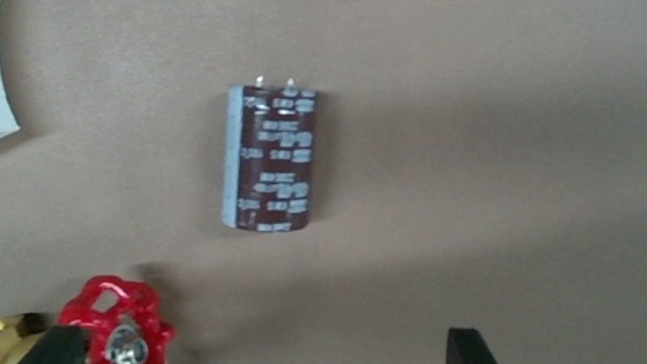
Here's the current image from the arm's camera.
Viewed upside down, would the red valve handle look lower in the photo than the capacitor?
Answer:
no
If something were placed exactly halfway between the capacitor and the red valve handle, would it appear to the right of the capacitor?
Answer:
no
The red valve handle is not as close as the capacitor to which side edge of the photo, right or left?
Answer:
right
When handing tools across in bottom-to-top image order, which of the capacitor or the red valve handle passes over last?
Answer:
the capacitor
